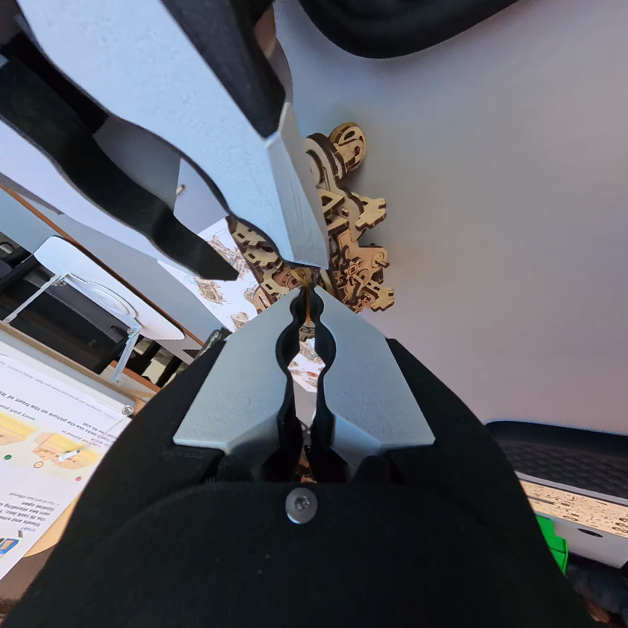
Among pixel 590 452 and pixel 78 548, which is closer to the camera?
pixel 78 548

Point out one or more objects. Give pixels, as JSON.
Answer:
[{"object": "thin rubber band", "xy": [307, 305]}]

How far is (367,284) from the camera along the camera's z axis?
14.9 cm

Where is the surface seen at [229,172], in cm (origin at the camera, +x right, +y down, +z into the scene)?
(-2.0, -3.4, 6.6)

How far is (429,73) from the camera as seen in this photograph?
0.373 feet

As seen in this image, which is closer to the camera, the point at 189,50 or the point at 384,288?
the point at 189,50

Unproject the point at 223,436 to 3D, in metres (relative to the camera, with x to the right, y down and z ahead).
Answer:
(-0.022, 0.029, 0.066)

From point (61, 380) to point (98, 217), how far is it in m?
0.355

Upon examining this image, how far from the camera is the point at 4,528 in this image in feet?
1.102

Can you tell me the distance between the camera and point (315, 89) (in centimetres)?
13.2

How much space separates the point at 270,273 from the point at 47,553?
5173 mm

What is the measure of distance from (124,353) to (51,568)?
1.639 feet

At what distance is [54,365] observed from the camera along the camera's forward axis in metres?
0.326

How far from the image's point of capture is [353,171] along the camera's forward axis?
0.156 metres

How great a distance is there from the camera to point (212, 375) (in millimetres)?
82

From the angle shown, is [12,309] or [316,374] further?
[12,309]

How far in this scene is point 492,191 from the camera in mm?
139

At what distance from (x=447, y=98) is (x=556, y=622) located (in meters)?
0.158
